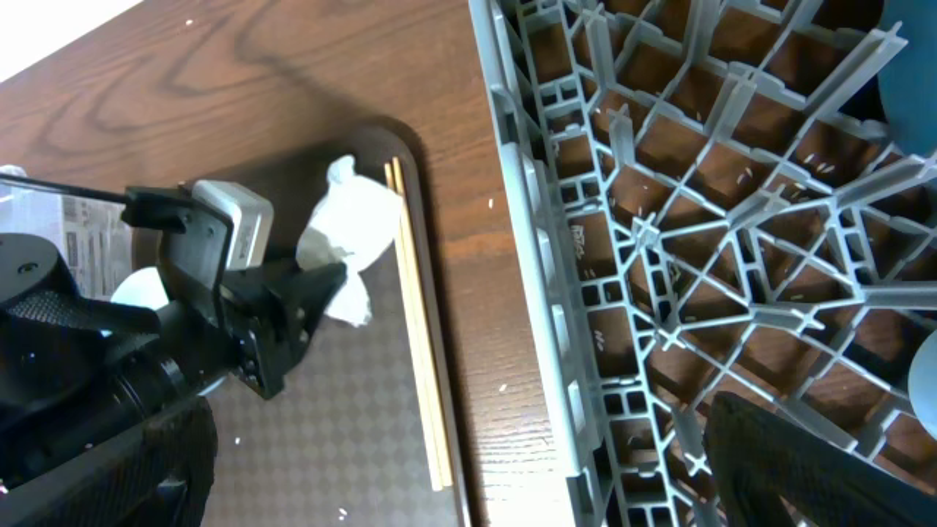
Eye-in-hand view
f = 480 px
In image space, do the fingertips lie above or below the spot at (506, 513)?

above

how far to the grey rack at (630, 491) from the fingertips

23.7 centimetres

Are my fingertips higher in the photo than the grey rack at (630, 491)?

yes

